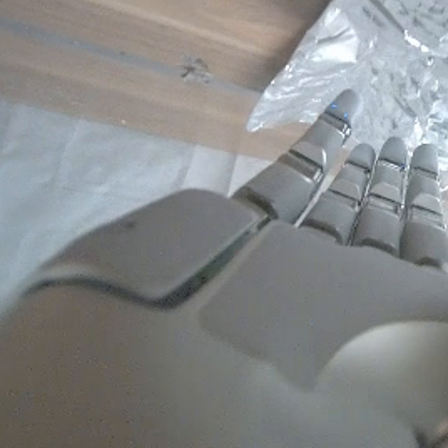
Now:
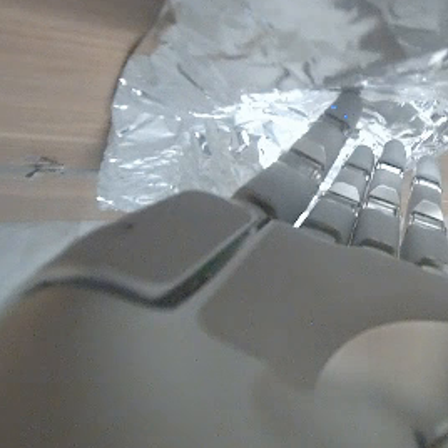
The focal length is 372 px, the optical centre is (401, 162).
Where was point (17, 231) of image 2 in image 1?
[145, 141]
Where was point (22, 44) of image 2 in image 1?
out of view
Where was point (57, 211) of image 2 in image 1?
[181, 127]
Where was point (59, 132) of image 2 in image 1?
[221, 28]
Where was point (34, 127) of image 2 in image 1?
[203, 18]
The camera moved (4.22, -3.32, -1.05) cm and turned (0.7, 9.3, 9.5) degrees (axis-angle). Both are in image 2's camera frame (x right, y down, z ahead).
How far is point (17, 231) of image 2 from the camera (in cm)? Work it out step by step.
Match in image 1: (145, 141)
Lens distortion: small, but non-square pixels can throw off triangulation
Depth by eye: about 44.1 cm
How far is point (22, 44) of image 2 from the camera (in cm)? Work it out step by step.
Match in image 1: out of view, so can't triangulate
Depth by eye: about 13.5 cm
